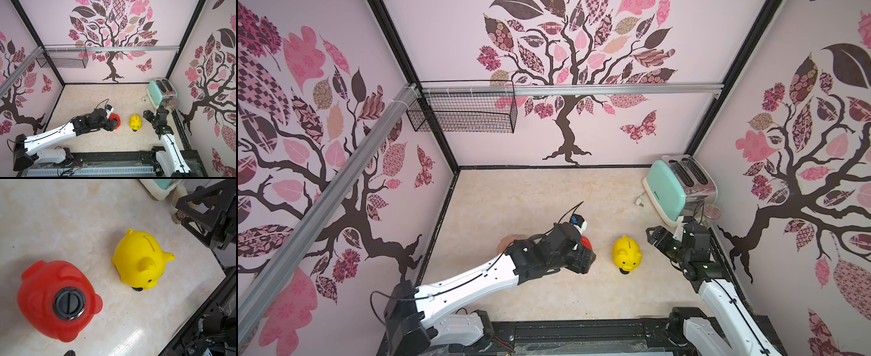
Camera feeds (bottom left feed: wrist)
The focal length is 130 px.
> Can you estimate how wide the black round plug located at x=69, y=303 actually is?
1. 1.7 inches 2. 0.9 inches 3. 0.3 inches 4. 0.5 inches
1
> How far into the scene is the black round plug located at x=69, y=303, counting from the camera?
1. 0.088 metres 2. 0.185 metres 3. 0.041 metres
2
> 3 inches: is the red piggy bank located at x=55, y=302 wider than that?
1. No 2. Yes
2
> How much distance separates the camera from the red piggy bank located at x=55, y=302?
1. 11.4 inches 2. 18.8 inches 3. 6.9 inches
3
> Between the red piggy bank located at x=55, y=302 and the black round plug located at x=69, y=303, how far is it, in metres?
0.018 metres
